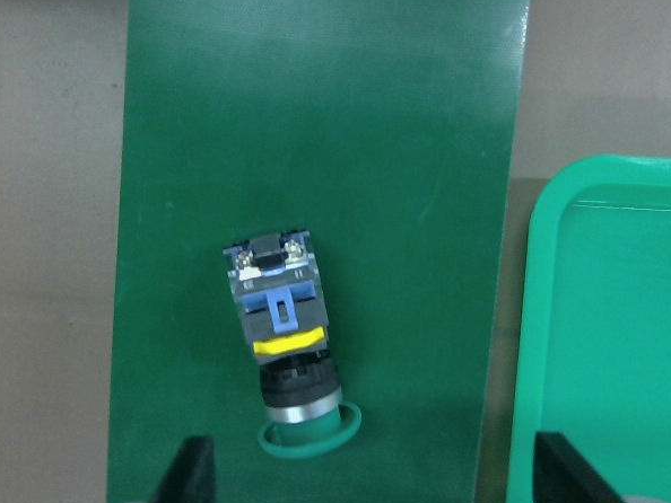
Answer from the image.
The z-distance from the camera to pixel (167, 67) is 19 centimetres.
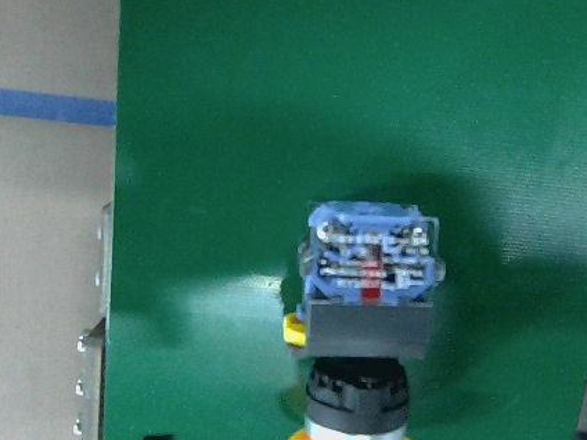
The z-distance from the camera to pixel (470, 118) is 18 centimetres.
